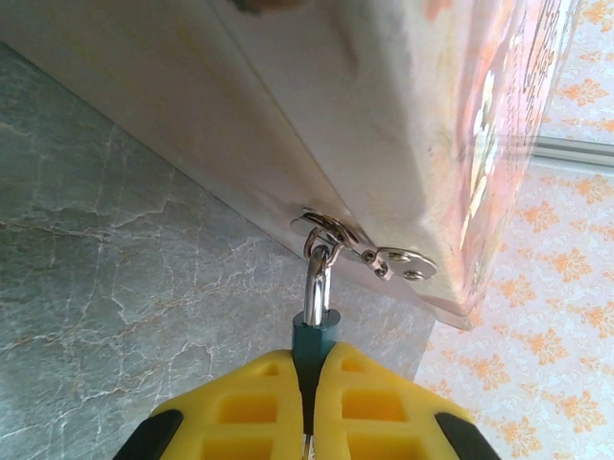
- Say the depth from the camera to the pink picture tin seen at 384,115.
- 4.4 cm
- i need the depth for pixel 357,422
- 6.0 cm
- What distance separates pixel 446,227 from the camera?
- 6.9 cm
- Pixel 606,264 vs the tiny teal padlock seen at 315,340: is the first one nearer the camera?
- no
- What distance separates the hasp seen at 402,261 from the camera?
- 8.3 cm
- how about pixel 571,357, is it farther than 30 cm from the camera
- yes
